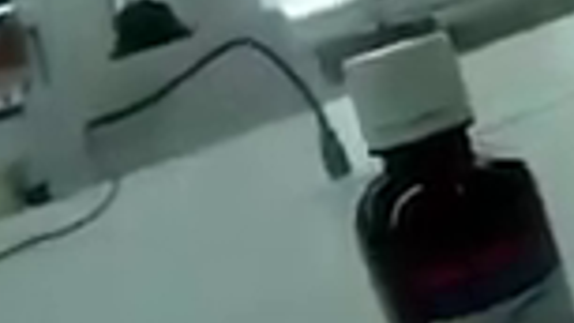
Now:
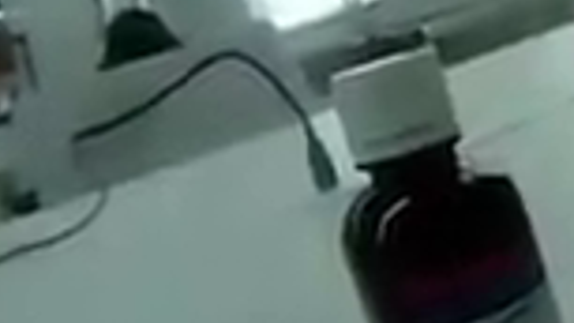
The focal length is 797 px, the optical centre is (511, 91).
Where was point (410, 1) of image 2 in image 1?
out of view
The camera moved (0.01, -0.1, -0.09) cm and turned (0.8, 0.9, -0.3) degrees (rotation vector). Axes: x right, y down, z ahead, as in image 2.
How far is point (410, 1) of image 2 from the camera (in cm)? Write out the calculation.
Match in image 1: out of view, so can't triangulate
Depth by eye ≈ 262.8 cm
